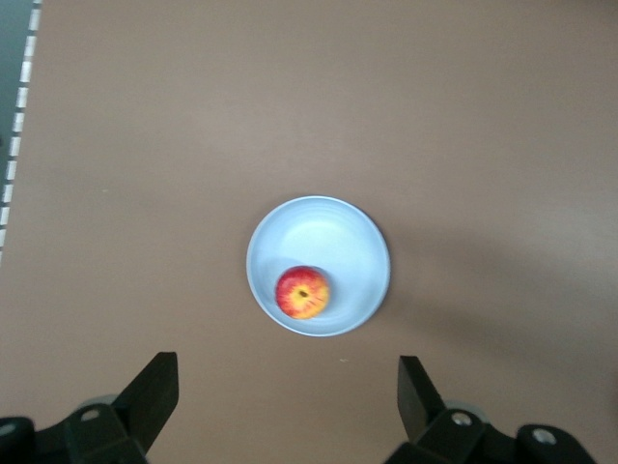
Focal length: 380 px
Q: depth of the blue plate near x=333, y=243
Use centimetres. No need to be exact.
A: 54
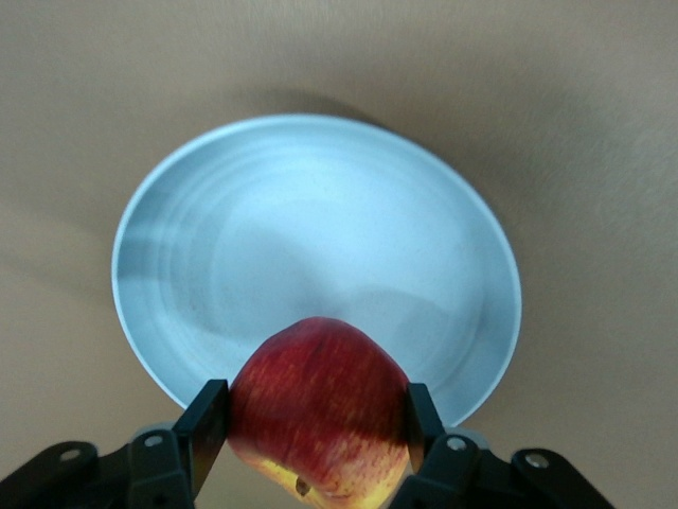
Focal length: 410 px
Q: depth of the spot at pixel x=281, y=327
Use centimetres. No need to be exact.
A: 23
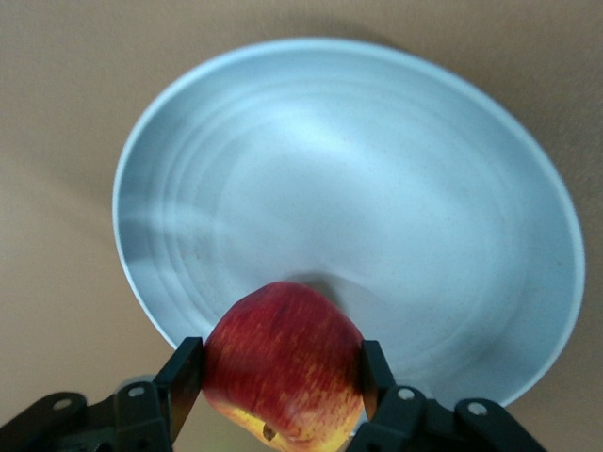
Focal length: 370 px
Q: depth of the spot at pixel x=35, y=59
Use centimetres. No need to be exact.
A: 17
